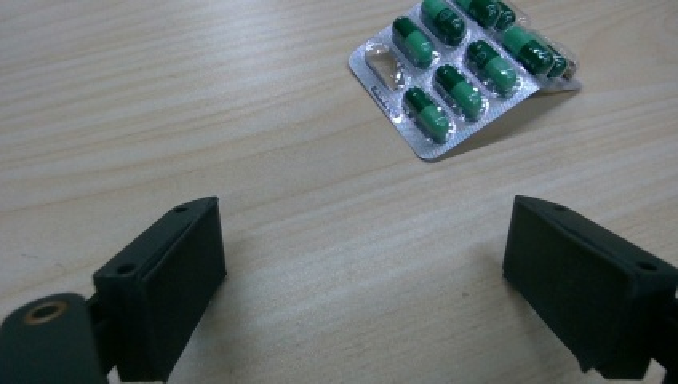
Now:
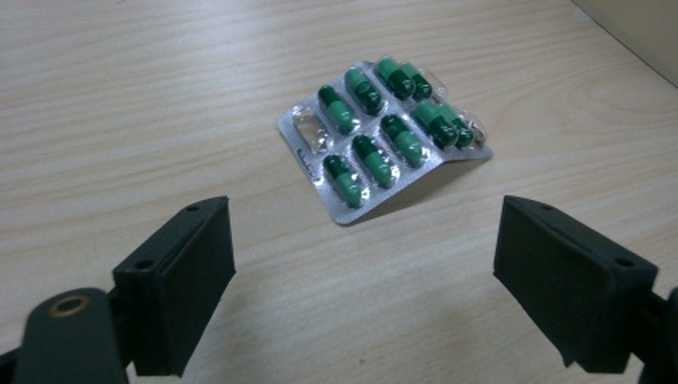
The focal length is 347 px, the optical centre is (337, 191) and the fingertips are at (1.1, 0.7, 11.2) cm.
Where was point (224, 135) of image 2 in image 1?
[293, 75]
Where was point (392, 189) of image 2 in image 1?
[480, 122]
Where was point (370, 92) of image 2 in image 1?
[453, 18]
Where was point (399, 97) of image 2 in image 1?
[482, 25]
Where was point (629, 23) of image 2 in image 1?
out of view
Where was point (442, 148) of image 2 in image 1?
[535, 75]
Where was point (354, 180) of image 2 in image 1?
[439, 112]
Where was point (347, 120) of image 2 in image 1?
[428, 51]
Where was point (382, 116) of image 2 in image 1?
[466, 44]
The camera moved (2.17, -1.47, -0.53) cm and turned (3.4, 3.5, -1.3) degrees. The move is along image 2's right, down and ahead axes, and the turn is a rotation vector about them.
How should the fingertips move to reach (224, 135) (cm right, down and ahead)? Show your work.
Same point in image 1: (293, 75)
Lens distortion: small
With the camera's turn undone = (293, 75) rotated by (-3.4, -3.5, 1.3) degrees = (275, 95)
Parallax in x = 275 - 224 = 51 px
Pixels from centre = 275 - 337 = -62 px
Depth = (focal length * move right - pixels from centre * move ahead) / parallax = (347 * 2.17 - (-62) * (-0.53)) / 51 = (752.99 - 32.86) / 51 = 720.13 / 51 = 14.1 cm
Right of the camera = (x - centre x) * depth / focal length = (224 - 337) * 14.1 / 347 = -4.6 cm
Down from the camera = (y - centre y) * depth / focal length = (135 - 191) * 14.1 / 347 = -2.3 cm
Offset = (right, down, depth) - fingertips = (-4.6, -2.3, 14.1) - (1.1, 0.7, 11.2) = (-5.7, -3.0, 2.9) cm
Between the fingers? no
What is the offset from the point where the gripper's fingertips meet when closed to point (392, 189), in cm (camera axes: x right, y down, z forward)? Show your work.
Same point in image 1: (480, 122)
Lens distortion: small
With the camera's turn undone = (480, 122) rotated by (-3.4, -3.5, 1.3) degrees = (456, 147)
Parallax in x = 456 - 392 = 64 px
Pixels from centre = 456 - 337 = 119 px
Depth = (focal length * move right - pixels from centre * move ahead) / parallax = (347 * 2.17 - 119 * (-0.53)) / 64 = (752.99 - (-63.07)) / 64 = 816.06 / 64 = 12.8 cm
Right of the camera = (x - centre x) * depth / focal length = (392 - 337) * 12.8 / 347 = 2.0 cm
Down from the camera = (y - centre y) * depth / focal length = (189 - 191) * 12.8 / 347 = -0.1 cm
Offset = (right, down, depth) - fingertips = (2.0, -0.1, 12.8) - (1.1, 0.7, 11.2) = (0.9, -0.8, 1.6) cm
Between the fingers? no
